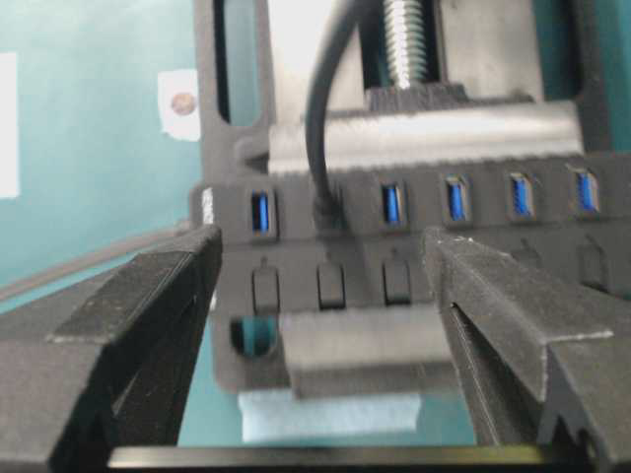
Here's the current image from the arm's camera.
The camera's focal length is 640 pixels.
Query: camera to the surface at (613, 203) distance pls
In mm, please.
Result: I'd say 202 mm.
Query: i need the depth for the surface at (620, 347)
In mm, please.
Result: 83 mm or so.
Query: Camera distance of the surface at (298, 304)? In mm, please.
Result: Looks like 200 mm.
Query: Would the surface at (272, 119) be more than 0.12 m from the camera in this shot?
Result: yes
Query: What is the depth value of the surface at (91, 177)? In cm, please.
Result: That's 26 cm.
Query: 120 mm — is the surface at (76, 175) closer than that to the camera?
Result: no
